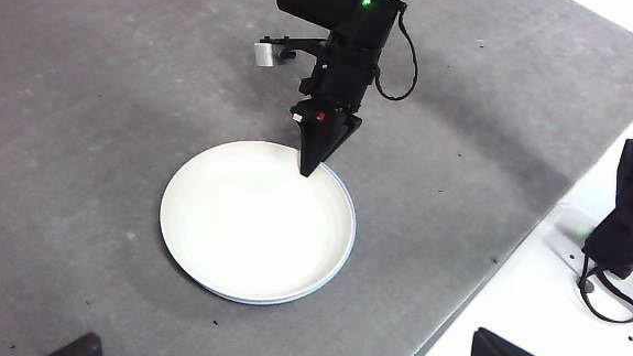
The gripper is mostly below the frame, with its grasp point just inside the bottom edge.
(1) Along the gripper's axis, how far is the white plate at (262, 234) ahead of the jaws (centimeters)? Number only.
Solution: 40.9
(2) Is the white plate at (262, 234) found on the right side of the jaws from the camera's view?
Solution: No
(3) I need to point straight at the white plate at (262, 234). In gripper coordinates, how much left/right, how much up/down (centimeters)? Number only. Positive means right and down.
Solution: -3.0, 13.3
